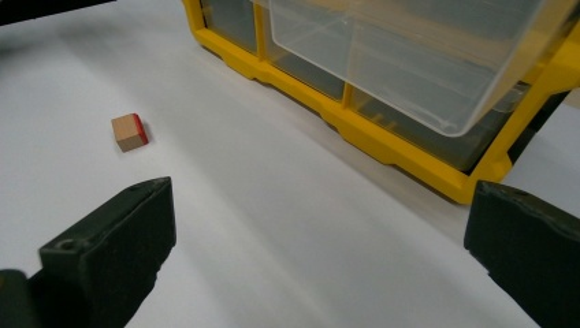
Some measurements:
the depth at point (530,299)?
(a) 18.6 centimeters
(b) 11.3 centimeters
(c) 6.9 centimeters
c
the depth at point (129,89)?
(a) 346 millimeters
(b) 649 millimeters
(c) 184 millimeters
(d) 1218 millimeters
a
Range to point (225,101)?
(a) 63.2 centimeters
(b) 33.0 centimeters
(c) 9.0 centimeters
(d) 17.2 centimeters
b
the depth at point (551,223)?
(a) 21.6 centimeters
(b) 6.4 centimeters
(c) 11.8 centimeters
b
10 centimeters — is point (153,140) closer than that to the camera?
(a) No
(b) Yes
a
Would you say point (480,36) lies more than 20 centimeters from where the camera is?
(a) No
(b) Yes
a
